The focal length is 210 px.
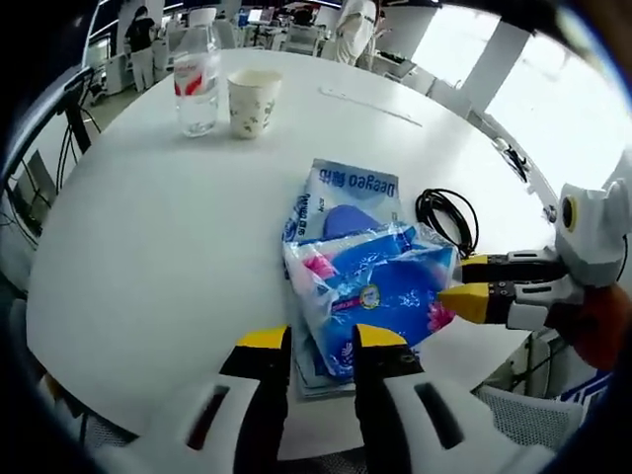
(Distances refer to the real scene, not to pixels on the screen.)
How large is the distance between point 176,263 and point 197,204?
61 millimetres

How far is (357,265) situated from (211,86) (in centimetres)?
25.5

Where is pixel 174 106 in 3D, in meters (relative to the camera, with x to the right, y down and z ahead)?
(-0.271, -0.237, 0.253)

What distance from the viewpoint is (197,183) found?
0.599ft

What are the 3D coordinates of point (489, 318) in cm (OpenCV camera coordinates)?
(12.2, 6.1, 10.6)

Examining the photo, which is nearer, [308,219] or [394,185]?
[308,219]

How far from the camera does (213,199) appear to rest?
7.01 inches

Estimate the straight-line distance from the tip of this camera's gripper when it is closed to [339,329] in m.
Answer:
0.02

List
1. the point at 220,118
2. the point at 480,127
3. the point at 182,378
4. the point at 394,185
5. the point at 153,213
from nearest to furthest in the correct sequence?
the point at 182,378, the point at 153,213, the point at 394,185, the point at 220,118, the point at 480,127

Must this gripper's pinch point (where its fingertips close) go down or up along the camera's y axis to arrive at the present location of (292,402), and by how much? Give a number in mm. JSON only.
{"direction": "down", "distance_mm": 66}

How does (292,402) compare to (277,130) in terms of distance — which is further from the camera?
(277,130)

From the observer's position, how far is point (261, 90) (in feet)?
0.59

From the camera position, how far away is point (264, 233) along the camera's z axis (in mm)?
175

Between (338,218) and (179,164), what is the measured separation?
0.19m

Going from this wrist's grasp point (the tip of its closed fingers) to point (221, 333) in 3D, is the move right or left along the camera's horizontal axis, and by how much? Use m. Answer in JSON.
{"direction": "left", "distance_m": 0.069}

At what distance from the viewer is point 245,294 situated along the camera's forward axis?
0.14 metres

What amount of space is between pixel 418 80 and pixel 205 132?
141.73 inches

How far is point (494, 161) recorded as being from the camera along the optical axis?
64.0 centimetres

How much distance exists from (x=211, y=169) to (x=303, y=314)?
177 millimetres

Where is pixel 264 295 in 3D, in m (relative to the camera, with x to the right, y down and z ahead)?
(-0.043, 0.045, 0.147)

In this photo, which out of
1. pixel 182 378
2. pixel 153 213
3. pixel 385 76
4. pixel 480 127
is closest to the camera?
pixel 182 378

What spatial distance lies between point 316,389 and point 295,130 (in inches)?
11.93

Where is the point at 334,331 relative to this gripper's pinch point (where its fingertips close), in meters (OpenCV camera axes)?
(0.010, 0.011, 0.000)

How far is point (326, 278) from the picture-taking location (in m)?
0.14

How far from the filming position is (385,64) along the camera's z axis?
2.31 metres

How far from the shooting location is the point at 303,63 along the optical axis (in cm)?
55.9
